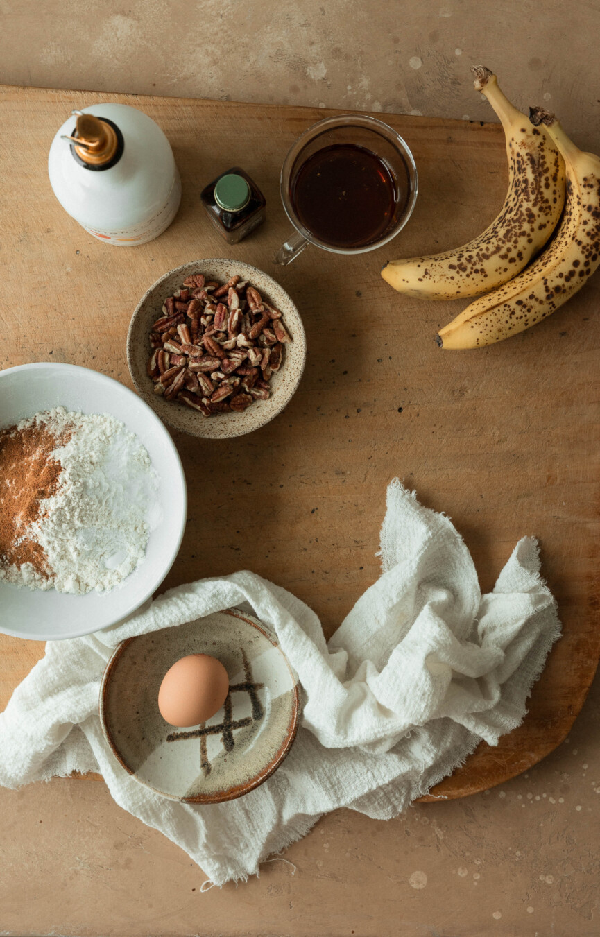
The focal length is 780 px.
Distance of the rustic ceramic plate located at (216, 739) from the lens?
Options: 266 mm | 540 mm
=> 540 mm
Out of the white ceramic bottle and pixel (270, 460), which one is the farther away?
Options: the white ceramic bottle | pixel (270, 460)
=> pixel (270, 460)
Estimate the camera's range to the glass measuring cup.
Options: 252 mm | 530 mm
=> 530 mm
How far is the small dark glass jar from where the picture was taken?
Options: 491 mm | 692 mm
=> 491 mm
